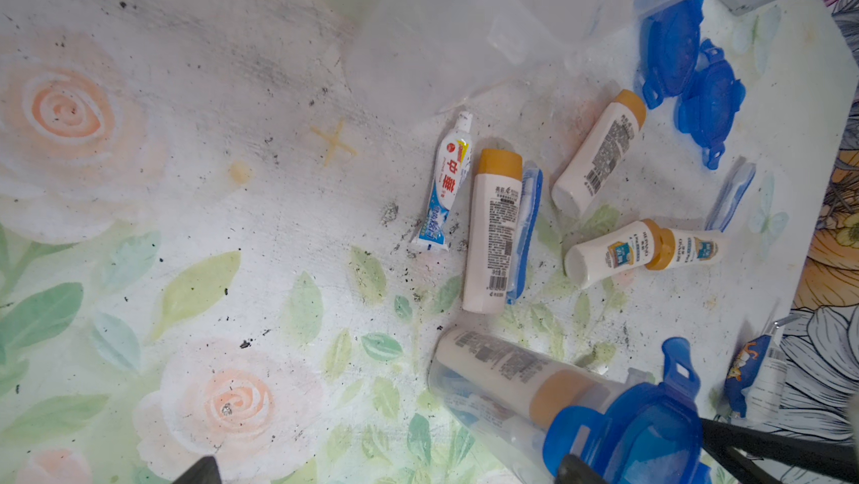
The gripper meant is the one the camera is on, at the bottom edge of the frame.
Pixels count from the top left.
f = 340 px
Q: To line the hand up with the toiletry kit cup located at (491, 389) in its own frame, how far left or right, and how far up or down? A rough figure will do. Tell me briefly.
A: Go 62 millimetres right and 63 millimetres down.
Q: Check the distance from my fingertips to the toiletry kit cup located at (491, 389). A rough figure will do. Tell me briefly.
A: 134 millimetres away.
